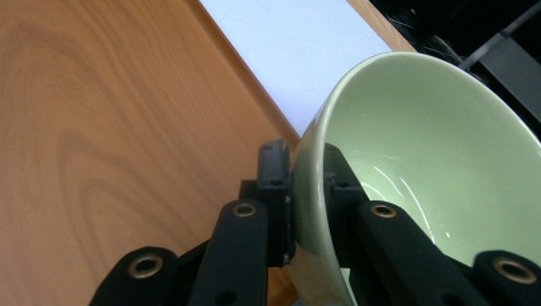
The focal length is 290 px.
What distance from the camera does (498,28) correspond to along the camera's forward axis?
134.6 centimetres

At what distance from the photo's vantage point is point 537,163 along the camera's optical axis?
0.434ft

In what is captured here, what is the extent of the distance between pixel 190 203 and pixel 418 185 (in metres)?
0.146

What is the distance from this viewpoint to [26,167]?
160 millimetres

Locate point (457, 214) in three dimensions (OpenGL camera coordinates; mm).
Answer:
(111, -36, -172)

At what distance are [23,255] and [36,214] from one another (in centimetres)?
2.1

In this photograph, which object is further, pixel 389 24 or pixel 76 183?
pixel 389 24

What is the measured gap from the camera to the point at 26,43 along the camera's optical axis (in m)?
0.196

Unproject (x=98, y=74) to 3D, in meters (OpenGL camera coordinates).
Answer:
(-0.123, 0.056, -0.205)

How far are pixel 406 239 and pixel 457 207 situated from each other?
0.139 m

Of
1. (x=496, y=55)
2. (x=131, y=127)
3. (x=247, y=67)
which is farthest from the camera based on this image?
(x=496, y=55)

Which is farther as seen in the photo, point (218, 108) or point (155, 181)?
point (218, 108)

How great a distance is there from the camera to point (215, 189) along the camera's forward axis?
197 millimetres

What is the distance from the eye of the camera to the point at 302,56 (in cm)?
30.7

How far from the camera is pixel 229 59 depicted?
0.844 ft

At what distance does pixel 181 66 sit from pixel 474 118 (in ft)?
0.680

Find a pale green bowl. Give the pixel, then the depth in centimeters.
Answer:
[438, 166], 17.6 centimeters

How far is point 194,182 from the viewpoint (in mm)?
193
